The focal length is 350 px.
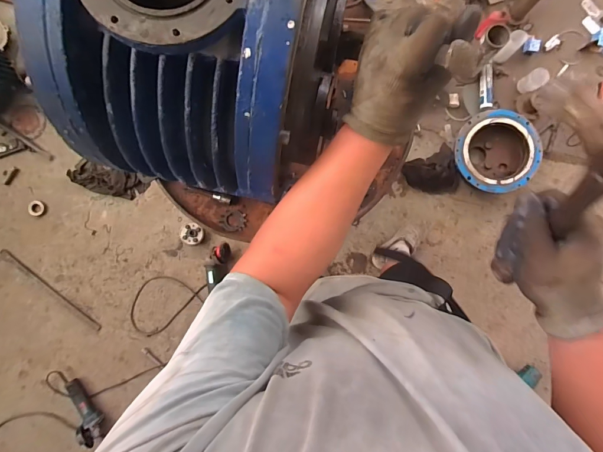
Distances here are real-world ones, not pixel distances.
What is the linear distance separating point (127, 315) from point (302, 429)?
1607mm

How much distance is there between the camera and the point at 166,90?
0.371 meters

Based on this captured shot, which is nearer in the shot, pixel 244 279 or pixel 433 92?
pixel 433 92

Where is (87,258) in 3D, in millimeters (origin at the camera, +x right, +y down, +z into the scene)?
(-986, 148, 1598)

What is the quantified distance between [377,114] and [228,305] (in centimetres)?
25.2

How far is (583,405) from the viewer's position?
35.6cm

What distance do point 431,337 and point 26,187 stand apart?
1831 mm

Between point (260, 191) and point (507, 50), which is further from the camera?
point (507, 50)

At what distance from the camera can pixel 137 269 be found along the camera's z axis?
1609 millimetres

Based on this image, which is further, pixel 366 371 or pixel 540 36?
pixel 540 36

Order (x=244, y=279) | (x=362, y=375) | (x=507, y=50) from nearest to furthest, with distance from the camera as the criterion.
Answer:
(x=362, y=375) < (x=244, y=279) < (x=507, y=50)

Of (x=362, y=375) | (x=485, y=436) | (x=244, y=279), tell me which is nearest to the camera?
(x=485, y=436)

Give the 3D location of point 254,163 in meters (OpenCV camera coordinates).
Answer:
(-0.053, -0.071, 0.391)

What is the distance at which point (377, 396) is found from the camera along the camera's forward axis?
0.283 meters

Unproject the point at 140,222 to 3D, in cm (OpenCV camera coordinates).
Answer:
(-74.3, -1.5, 159.5)

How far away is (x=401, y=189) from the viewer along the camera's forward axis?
1583 mm

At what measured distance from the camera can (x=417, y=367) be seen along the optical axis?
338 millimetres

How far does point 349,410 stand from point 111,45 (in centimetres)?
41.1

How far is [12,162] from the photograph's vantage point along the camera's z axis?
5.037 ft

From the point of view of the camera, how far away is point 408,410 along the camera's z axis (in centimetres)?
27.1

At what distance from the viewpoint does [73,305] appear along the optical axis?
63.74 inches

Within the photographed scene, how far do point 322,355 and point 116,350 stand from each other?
1.698 m

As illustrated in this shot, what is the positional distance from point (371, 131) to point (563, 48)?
178.0cm
